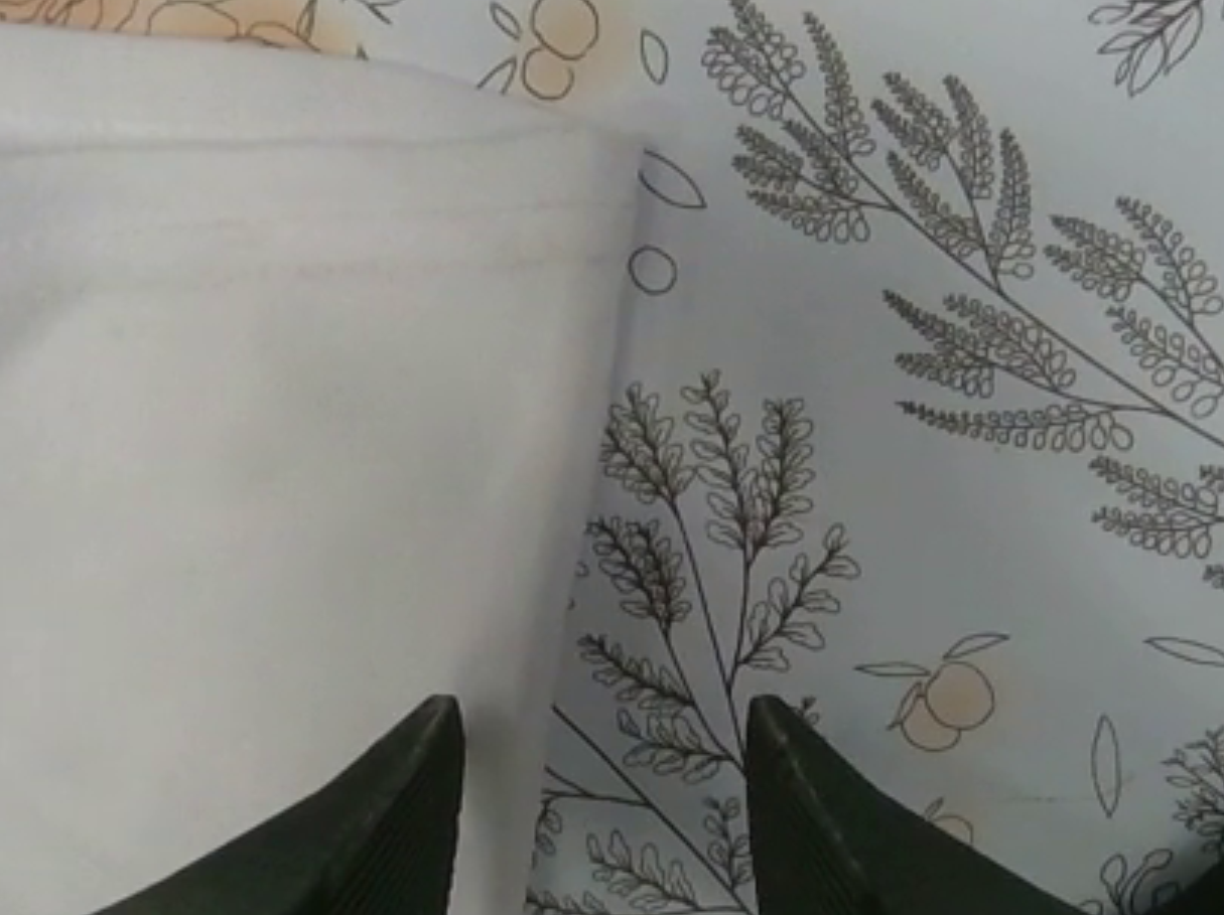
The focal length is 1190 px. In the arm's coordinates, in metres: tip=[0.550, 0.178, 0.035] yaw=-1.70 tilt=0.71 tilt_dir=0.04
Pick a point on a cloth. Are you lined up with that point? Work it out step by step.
Cloth: pixel (98, 466)
Where the gripper would land if lowered straight down: (618, 685)
Gap right in the image ≈ -0.075 m
Gap up in the image ≈ 0.030 m
Image right, in the arm's axes = (cos(yaw), sin(yaw)) = (cos(-1.70), sin(-1.70)) = (-0.129, -0.992)
Image up, in the arm's axes = (-sin(yaw), cos(yaw)) = (0.992, -0.129)
Move = gap right × image right + gap up × image up = -0.075 × (-0.129, -0.992) + 0.030 × (0.992, -0.129) = (0.039, 0.071) m
Goal = tip + move = (0.550, 0.178) + (0.039, 0.071) = (0.589, 0.249) m
Distance to move = √(0.039² + 0.071²) = 0.081 m
Lined up (within 0.02 m)? 0.081 ≥ 0.02, so no
